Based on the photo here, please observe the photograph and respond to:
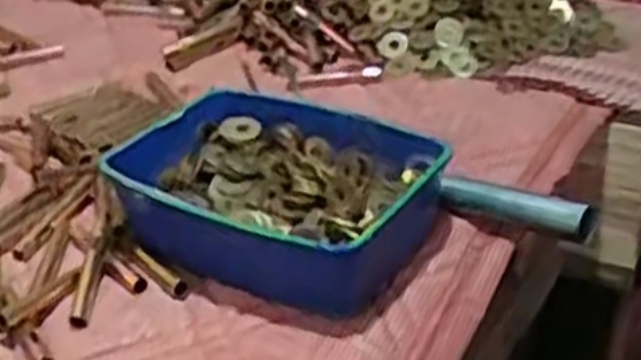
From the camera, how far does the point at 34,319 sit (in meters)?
0.61

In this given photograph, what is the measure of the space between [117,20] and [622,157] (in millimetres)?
511

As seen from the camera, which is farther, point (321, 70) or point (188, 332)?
point (321, 70)

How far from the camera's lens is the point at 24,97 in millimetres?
875

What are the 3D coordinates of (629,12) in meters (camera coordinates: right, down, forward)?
(0.337, -0.183, 1.069)

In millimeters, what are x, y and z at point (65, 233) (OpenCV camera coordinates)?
(-173, 36, 674)

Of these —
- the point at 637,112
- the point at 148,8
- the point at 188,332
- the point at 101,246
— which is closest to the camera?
the point at 188,332

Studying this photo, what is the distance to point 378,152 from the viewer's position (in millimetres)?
681

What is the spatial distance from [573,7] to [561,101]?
8.47 inches

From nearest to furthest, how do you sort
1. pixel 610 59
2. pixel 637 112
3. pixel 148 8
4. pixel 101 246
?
1. pixel 101 246
2. pixel 637 112
3. pixel 610 59
4. pixel 148 8

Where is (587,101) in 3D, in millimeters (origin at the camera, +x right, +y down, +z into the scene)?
(226, -67, 829)

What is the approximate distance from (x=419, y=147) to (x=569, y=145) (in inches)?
7.50

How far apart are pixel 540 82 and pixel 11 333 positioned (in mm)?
499

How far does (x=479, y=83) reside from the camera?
32.52 inches

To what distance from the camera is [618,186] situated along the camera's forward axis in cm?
84.5

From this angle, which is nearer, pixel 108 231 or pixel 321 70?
pixel 108 231

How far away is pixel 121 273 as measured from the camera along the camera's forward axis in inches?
25.28

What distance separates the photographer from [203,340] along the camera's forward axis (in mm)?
587

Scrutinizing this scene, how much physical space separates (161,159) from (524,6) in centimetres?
43.0

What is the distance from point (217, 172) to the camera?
69.3 centimetres

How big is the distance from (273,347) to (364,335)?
5.5 centimetres

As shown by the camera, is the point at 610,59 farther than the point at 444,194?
Yes

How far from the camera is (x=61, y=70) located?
0.92 m
